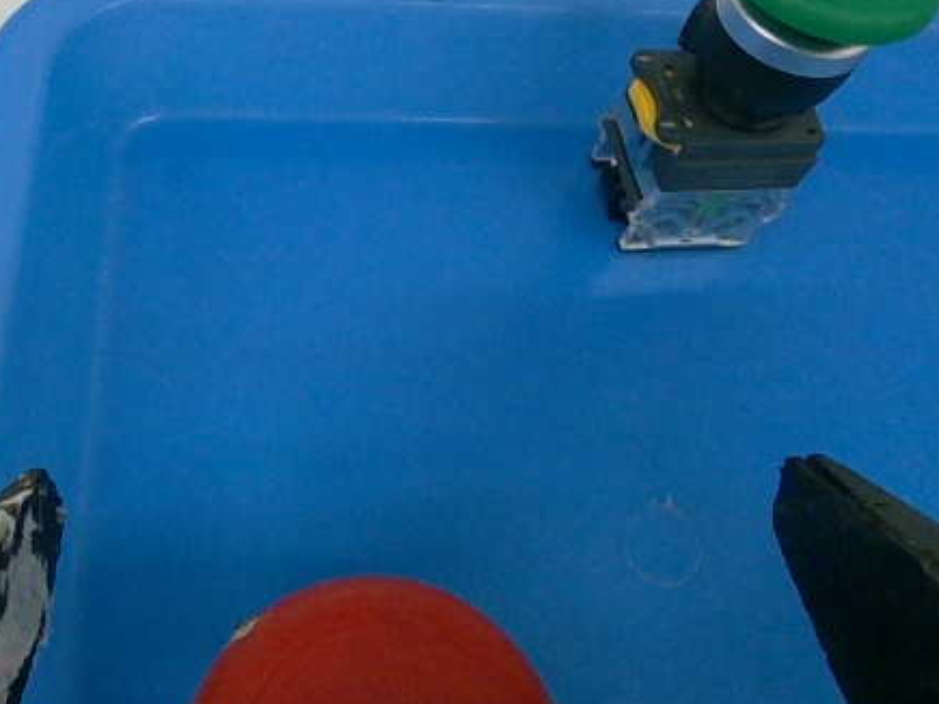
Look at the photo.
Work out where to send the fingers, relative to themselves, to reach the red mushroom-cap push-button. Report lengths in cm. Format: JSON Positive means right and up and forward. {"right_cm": -0.7, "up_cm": -0.1, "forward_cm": -2.5}
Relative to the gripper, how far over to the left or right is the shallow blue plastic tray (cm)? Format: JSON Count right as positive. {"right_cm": -2.0}
